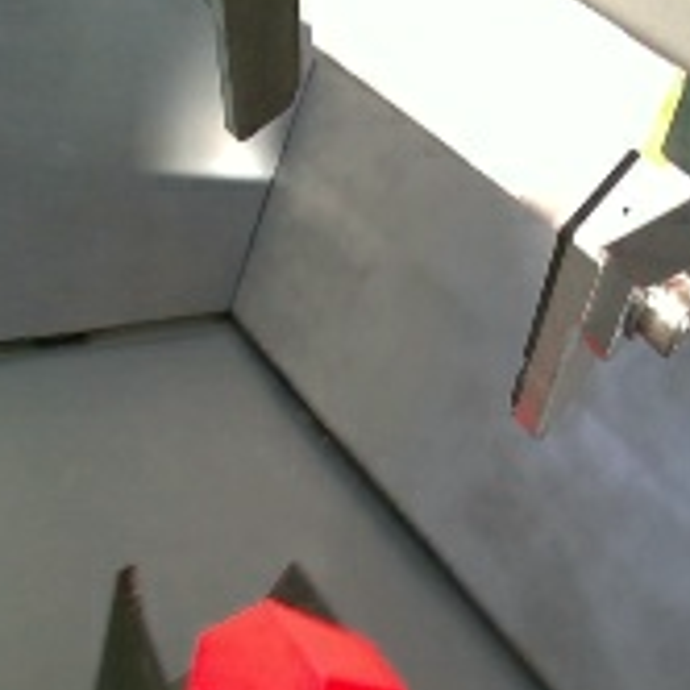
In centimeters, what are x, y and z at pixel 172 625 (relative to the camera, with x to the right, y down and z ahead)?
(-8.2, 10.1, 30.8)

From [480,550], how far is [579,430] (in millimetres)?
88

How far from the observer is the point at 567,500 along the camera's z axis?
1.318 feet

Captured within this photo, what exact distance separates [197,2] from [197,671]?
43.6 centimetres

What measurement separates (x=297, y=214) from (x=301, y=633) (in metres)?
0.375

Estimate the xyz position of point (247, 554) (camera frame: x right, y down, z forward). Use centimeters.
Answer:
(-5.4, 8.7, 36.0)

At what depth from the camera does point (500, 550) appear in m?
0.398

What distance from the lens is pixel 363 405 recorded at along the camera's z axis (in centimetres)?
45.8

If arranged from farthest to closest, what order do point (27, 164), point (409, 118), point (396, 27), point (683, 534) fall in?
point (396, 27) → point (409, 118) → point (27, 164) → point (683, 534)

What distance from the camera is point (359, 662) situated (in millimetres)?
238

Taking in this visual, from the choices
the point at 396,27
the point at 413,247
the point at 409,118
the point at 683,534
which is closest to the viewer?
the point at 683,534

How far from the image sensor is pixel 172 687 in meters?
0.279

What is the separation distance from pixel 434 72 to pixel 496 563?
1.283ft

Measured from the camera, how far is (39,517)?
32.3 centimetres

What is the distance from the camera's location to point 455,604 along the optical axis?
395 millimetres

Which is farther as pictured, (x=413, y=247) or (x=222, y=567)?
(x=413, y=247)

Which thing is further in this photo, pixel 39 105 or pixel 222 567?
pixel 39 105

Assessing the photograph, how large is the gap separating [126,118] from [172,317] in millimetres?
113

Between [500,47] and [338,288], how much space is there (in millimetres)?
250

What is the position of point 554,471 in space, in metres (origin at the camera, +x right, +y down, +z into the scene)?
(0.133, 0.060, 0.410)

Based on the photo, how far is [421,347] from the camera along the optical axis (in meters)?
0.466

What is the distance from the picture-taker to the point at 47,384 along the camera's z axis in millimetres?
392

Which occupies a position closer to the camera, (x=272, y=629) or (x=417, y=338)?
(x=272, y=629)
